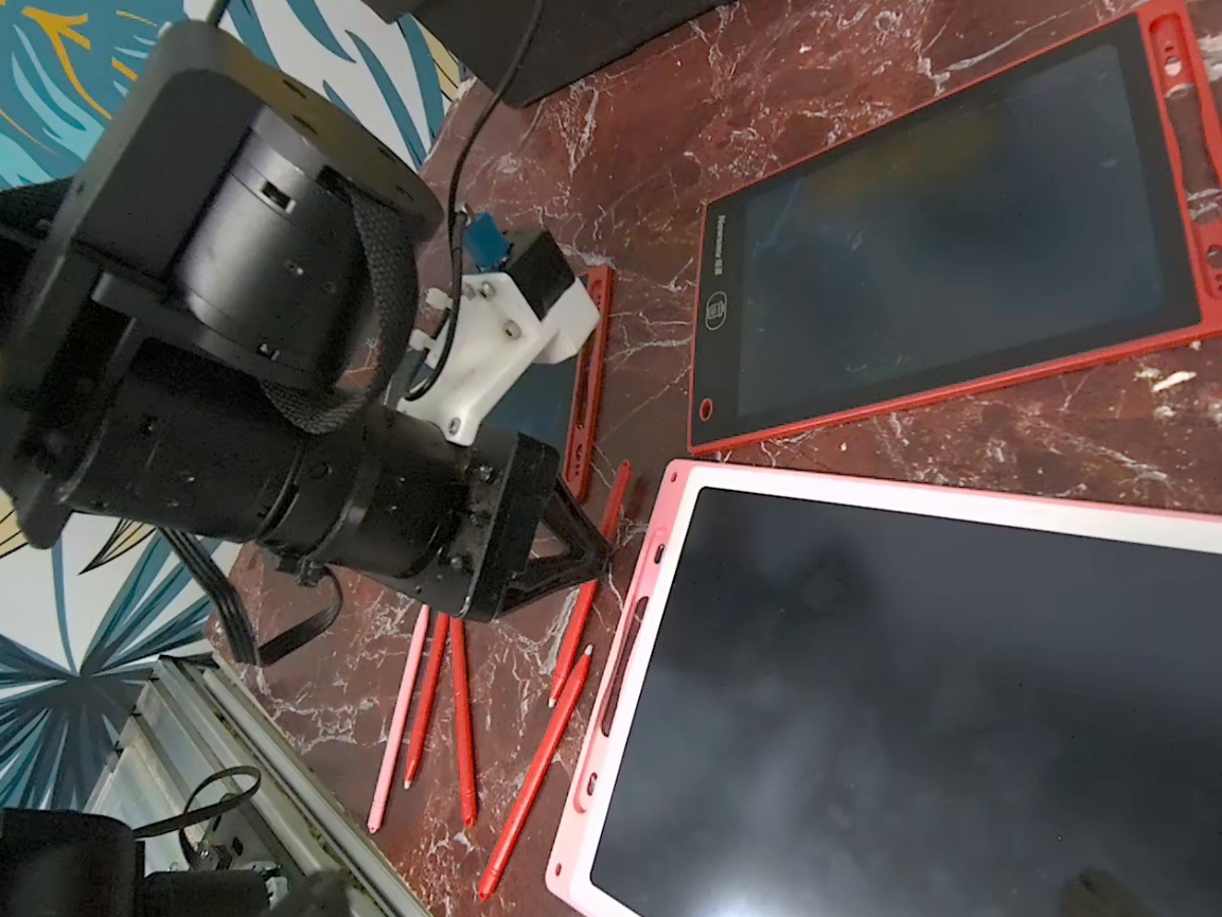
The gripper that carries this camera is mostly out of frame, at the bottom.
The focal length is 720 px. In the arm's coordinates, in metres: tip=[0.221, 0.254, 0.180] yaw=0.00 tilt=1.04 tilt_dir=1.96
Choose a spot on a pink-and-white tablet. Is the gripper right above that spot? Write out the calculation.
Pink-and-white tablet: at (940, 697)
Going straight down, the gripper lands at: (995, 896)
Error right in the picture ≈ -0.008 m
Error up in the picture ≈ 0.056 m
Picture right, in the arm's axes = (cos(yaw), sin(yaw)) = (cos(0.00), sin(0.00)) = (1.000, 0.000)
Picture up, in the arm's axes = (-sin(yaw), cos(yaw)) = (0.000, 1.000)
Move = error right · picture right + error up · picture up = -0.008 · (1.000, 0.000) + 0.056 · (0.000, 1.000) = (-0.008, 0.056) m
Goal = tip + move = (0.221, 0.254) + (-0.008, 0.056) = (0.213, 0.310) m
Length of the move = √((-0.008)² + 0.056²) = 0.057 m
Lined up (within 0.02 m)? 0.057 ≥ 0.02, so no
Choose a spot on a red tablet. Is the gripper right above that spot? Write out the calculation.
Red tablet: at (1010, 236)
Going straight down, the gripper lands at: (995, 896)
Error right in the picture ≈ 0.045 m
Error up in the picture ≈ 0.220 m
Picture right, in the arm's axes = (cos(yaw), sin(yaw)) = (cos(0.00), sin(0.00)) = (1.000, 0.000)
Picture up, in the arm's axes = (-sin(yaw), cos(yaw)) = (0.000, 1.000)
Move = error right · picture right + error up · picture up = 0.045 · (1.000, 0.000) + 0.220 · (0.000, 1.000) = (0.045, 0.220) m
Goal = tip + move = (0.221, 0.254) + (0.045, 0.220) = (0.266, 0.474) m
Length of the move = √(0.045² + 0.220²) = 0.225 m
Lined up (within 0.02 m)? 0.225 ≥ 0.02, so no
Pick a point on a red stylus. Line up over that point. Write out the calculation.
Red stylus: at (565, 709)
Going straight down, the gripper lands at: (995, 896)
Error right in the picture ≈ -0.183 m
Error up in the picture ≈ 0.070 m
Picture right, in the arm's axes = (cos(yaw), sin(yaw)) = (cos(0.00), sin(0.00)) = (1.000, 0.000)
Picture up, in the arm's axes = (-sin(yaw), cos(yaw)) = (0.000, 1.000)
Move = error right · picture right + error up · picture up = -0.183 · (1.000, 0.000) + 0.070 · (0.000, 1.000) = (-0.183, 0.070) m
Goal = tip + move = (0.221, 0.254) + (-0.183, 0.070) = (0.038, 0.324) m
Length of the move = √((-0.183)² + 0.070²) = 0.196 m
Lined up already (within 0.02 m)? 0.196 ≥ 0.02, so no
